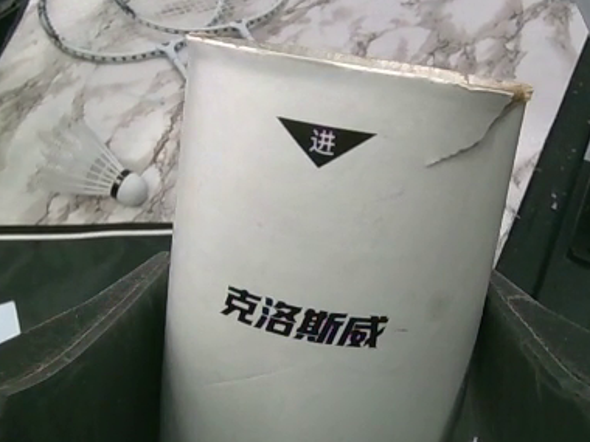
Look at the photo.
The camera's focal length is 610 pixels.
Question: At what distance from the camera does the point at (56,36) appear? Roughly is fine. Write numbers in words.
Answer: Six hundred fifty-five millimetres.

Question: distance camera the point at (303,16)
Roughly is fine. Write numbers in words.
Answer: Six hundred fifty-nine millimetres.

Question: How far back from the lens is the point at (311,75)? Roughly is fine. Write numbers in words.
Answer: Eighty-five millimetres.

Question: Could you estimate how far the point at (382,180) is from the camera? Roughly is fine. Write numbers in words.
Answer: Eighty-seven millimetres.

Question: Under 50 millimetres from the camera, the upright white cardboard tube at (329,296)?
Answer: No.

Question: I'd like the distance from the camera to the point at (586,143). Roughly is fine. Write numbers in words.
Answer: Five hundred twenty-eight millimetres.

